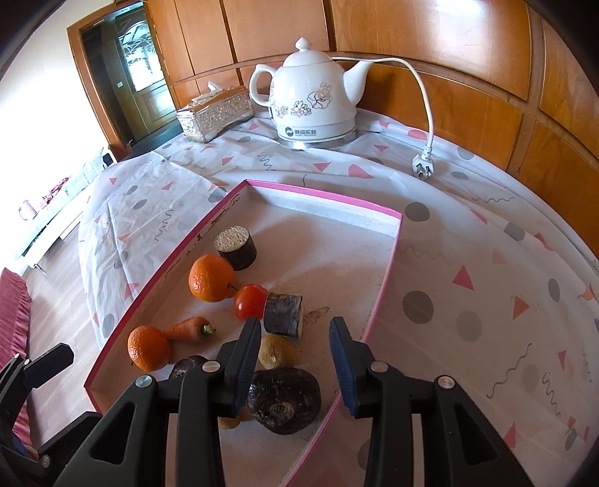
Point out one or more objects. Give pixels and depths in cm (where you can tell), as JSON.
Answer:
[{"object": "red tomato", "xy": [249, 301], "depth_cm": 16.6}, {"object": "pink-rimmed tray", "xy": [382, 275]}]

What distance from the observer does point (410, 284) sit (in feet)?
0.602

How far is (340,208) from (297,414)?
0.618 ft

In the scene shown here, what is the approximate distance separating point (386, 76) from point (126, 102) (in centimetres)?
423.5

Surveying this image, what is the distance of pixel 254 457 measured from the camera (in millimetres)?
115

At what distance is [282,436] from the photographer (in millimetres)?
125

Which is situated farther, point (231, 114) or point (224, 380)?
point (231, 114)

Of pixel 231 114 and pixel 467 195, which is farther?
pixel 231 114

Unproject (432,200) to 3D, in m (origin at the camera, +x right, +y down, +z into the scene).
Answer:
(0.163, -0.071, 0.228)

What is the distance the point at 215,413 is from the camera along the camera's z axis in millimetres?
63

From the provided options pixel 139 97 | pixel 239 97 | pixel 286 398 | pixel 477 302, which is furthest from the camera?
pixel 139 97

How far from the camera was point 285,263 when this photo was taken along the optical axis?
21.3 centimetres

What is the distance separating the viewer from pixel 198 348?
6.78 inches

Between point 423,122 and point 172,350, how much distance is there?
48.7 cm

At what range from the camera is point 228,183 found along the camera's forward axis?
321mm

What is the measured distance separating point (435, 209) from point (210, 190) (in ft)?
1.007

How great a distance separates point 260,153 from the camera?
365 mm

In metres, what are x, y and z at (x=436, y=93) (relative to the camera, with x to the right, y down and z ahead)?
(0.235, -0.277, 0.248)
